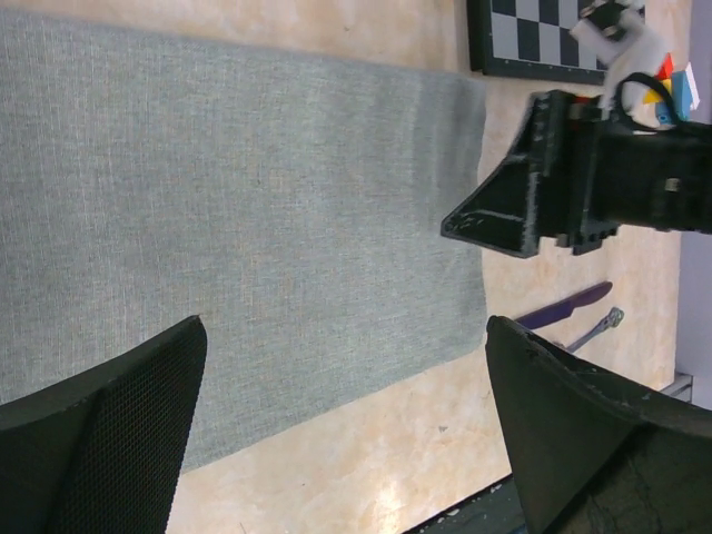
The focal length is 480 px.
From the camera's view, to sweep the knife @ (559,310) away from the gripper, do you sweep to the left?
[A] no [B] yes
[A]

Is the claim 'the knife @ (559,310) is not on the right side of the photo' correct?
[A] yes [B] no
[B]

